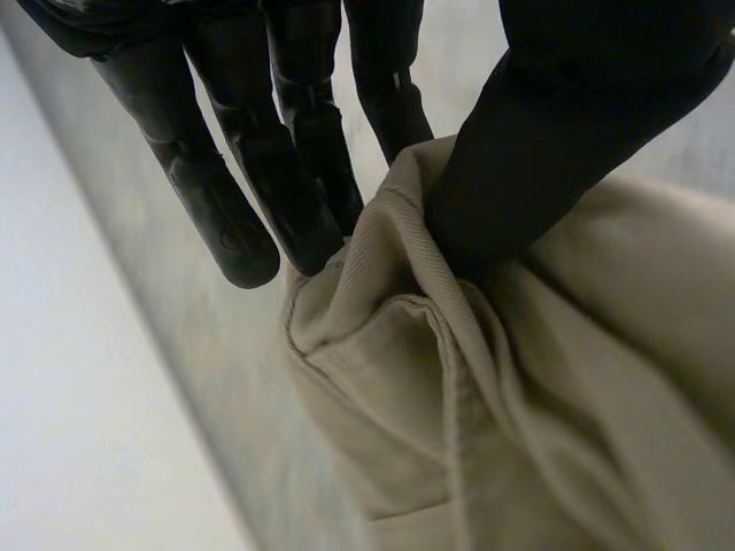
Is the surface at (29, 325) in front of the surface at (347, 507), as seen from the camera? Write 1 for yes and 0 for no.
0
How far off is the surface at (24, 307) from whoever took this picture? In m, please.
0.653 metres.
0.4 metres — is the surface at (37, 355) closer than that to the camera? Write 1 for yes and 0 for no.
0
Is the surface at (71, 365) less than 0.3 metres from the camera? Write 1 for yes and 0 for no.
0
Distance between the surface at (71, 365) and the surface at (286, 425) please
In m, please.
0.339 metres.
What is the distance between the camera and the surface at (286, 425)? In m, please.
0.585 metres.
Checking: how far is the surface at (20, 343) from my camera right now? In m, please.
0.622 metres.
